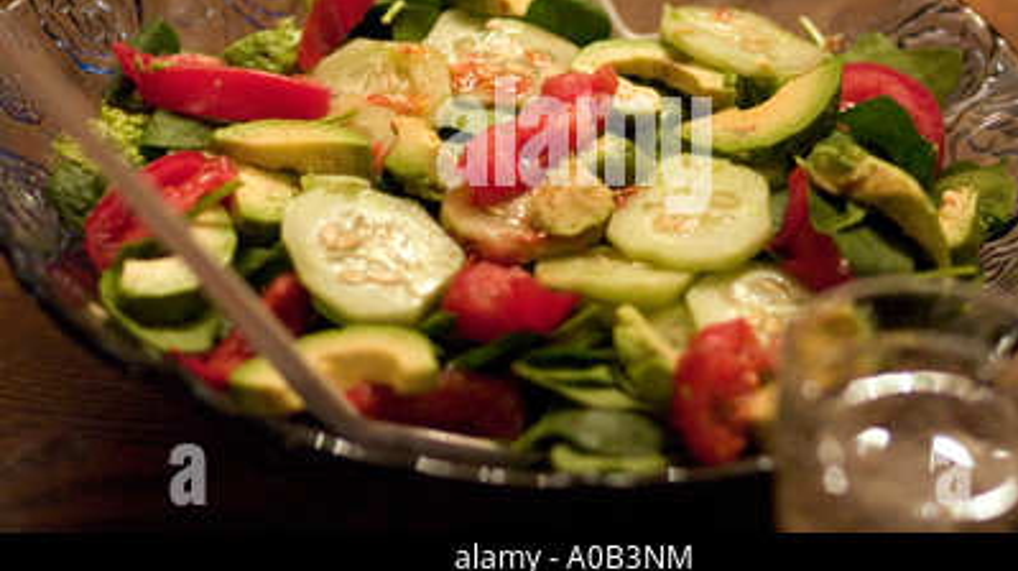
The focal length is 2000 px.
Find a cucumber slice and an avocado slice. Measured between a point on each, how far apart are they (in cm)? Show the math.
Cucumber slice: at (368, 253), depth ≈ 55.0 cm
Avocado slice: at (340, 365), depth ≈ 51.6 cm
Difference across the image ≈ 2.8 cm
Depth difference = 55.0 − 51.6 = 3.4 cm
Total distance = √(difference across the image² + depth difference²) = √(2.8² + 3.4²) = 4.4 cm
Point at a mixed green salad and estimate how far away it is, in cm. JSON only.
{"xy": [524, 195], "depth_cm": 57.5}
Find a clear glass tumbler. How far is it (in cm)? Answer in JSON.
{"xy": [922, 411], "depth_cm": 49.4}
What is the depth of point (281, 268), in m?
0.557
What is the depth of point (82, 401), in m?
0.587
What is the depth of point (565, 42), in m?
0.657
